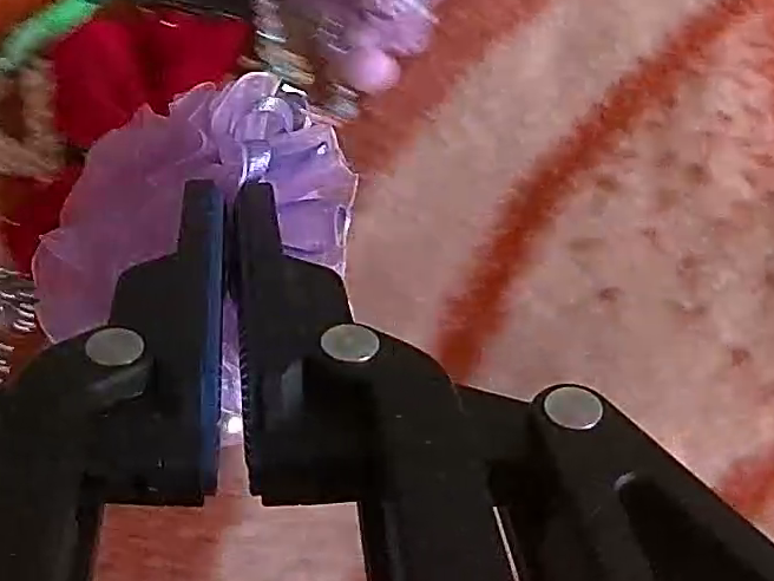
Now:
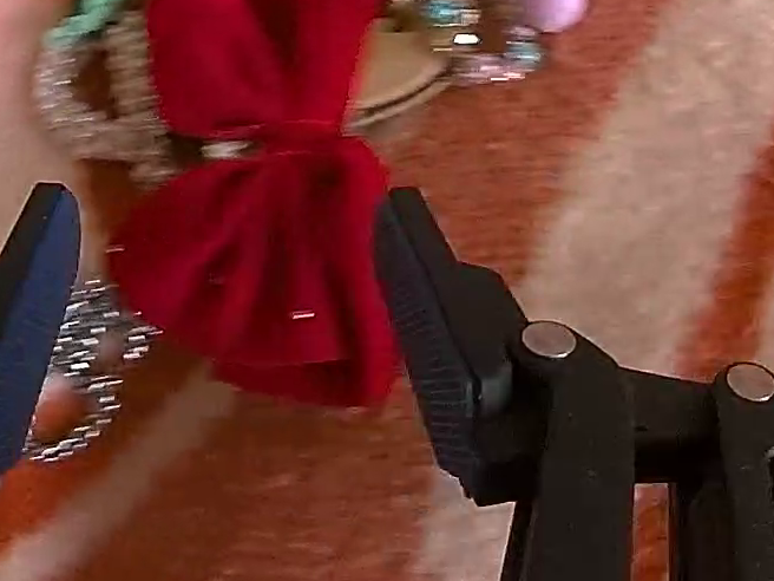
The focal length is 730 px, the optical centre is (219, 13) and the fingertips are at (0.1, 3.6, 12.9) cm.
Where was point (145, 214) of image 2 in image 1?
[42, 218]
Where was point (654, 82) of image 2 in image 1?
[440, 131]
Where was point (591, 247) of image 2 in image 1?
[376, 248]
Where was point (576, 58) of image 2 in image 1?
[382, 111]
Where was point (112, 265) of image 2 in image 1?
[11, 257]
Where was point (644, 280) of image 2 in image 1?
[414, 273]
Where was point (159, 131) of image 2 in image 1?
[58, 153]
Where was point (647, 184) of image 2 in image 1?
[424, 205]
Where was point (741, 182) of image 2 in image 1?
[498, 206]
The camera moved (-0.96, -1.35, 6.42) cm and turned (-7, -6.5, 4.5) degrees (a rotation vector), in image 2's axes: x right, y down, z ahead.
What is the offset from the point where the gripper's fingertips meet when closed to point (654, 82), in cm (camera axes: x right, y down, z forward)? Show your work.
Same point in image 1: (440, 131)
Lens distortion: too large to triangulate
Depth by eye ~ 16.3 cm
Right of the camera ~ 11.2 cm
Down from the camera ~ 1.8 cm
From the fingertips = (right, down, depth) - fingertips = (11.2, 1.8, 16.3) - (0.1, 3.6, 12.9) = (11.1, -1.8, 3.4) cm
Would the fingertips close on that exact spot? no
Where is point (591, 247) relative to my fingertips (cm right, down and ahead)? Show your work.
Same point in image 1: (376, 248)
Lens distortion: too large to triangulate
Depth by eye ~ 14.5 cm
Right of the camera ~ 8.5 cm
Down from the camera ~ 5.3 cm
From the fingertips = (right, down, depth) - fingertips = (8.5, 5.3, 14.5) - (0.1, 3.6, 12.9) = (8.4, 1.7, 1.6) cm
Would the fingertips close on that exact spot? no
